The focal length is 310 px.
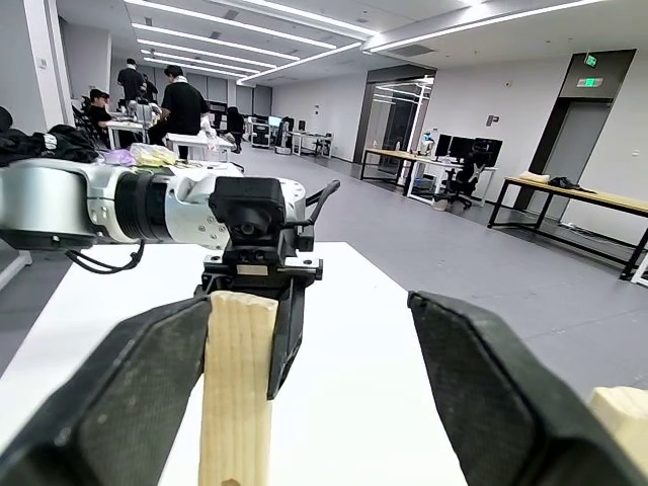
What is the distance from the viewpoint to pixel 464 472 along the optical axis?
69 millimetres

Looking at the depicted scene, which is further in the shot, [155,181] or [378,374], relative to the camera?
[378,374]

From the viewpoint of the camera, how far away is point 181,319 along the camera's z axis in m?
0.08

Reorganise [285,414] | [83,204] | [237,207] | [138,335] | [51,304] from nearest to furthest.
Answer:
[138,335] → [237,207] → [83,204] → [285,414] → [51,304]

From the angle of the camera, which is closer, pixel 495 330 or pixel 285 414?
pixel 495 330

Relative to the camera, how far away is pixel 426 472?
32.4 cm

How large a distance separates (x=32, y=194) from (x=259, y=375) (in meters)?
0.24

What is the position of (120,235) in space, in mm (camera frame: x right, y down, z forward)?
(-176, -32, 275)

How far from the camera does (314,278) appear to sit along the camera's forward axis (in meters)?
0.22

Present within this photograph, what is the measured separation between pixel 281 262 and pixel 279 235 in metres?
0.02

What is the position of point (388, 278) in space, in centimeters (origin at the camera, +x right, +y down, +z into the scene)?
(16.3, 1.9, 71.0)

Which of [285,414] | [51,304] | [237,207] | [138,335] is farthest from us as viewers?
[51,304]

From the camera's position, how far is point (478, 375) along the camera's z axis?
0.203ft

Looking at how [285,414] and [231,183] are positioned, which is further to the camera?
[285,414]

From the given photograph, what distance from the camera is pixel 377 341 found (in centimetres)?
50.7

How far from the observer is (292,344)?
0.596 ft

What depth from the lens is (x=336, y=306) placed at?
0.59 meters

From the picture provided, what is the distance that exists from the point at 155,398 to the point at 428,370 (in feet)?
0.22

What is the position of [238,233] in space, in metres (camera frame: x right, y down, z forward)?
(-0.053, -0.025, 0.202)

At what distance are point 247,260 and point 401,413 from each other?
29.7 cm

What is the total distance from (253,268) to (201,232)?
8.9 cm

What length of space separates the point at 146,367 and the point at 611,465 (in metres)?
0.08

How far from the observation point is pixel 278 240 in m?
0.21
